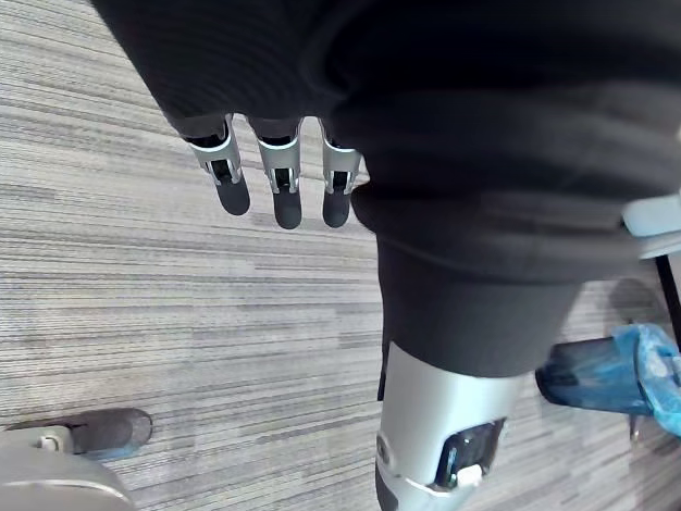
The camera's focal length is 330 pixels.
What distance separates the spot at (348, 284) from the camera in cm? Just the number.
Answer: 68.7
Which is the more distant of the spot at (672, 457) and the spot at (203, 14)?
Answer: spot at (672, 457)
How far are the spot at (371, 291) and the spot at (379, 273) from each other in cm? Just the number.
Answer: 64.9
